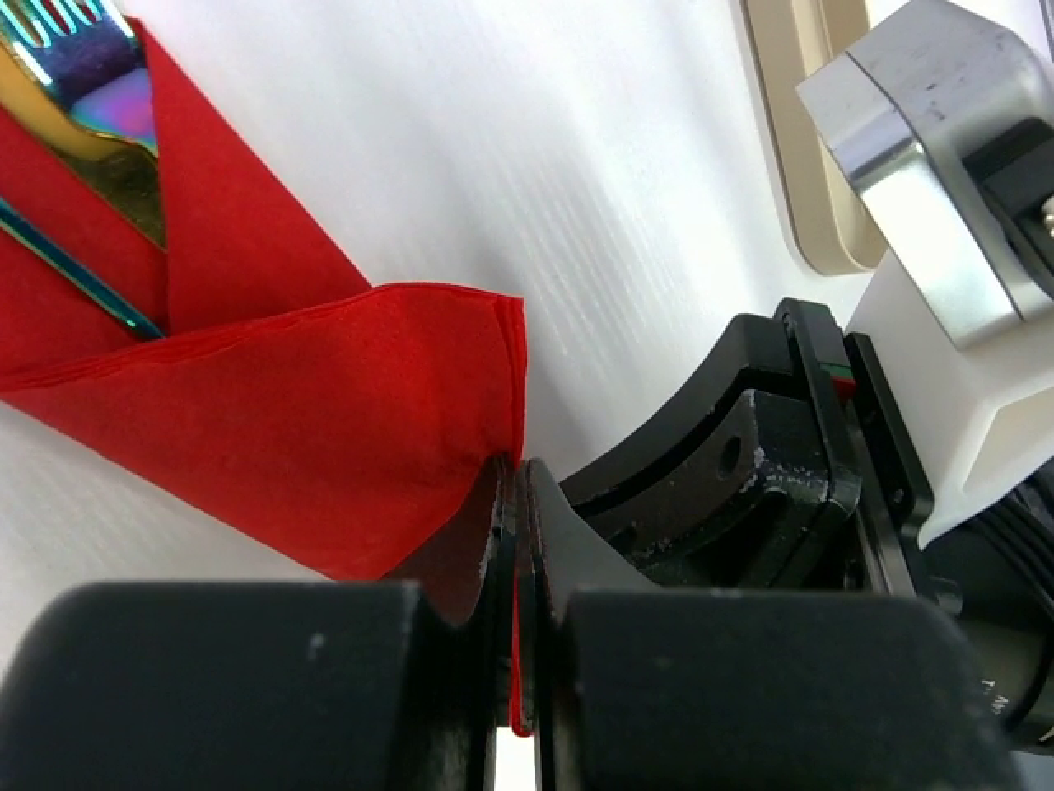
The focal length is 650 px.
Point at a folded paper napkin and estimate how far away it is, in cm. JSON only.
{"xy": [280, 396], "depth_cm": 13.9}
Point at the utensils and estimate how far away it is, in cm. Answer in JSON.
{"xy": [91, 124], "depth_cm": 14.1}
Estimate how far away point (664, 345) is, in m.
0.234
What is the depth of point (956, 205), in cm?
8.6
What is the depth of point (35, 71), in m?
0.137
